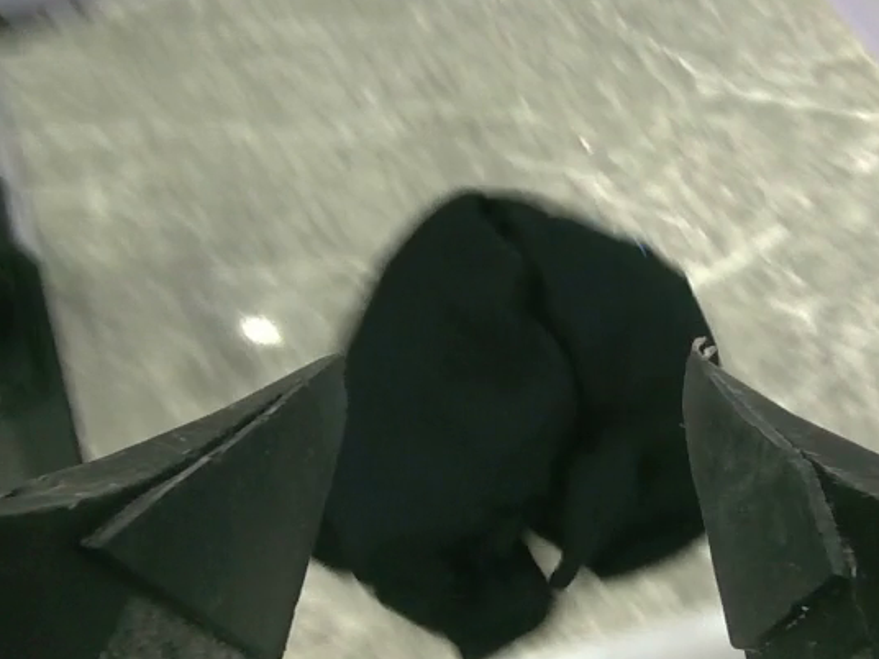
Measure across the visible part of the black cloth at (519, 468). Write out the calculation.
Physical size ~ 27.8 cm
Endpoints: (490, 653), (560, 213)
Apparent size = sqrt((560 - 490)**2 + (653 - 213)**2) = 446 px
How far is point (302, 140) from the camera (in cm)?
53.6
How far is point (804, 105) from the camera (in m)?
0.551
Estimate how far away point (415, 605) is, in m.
0.367
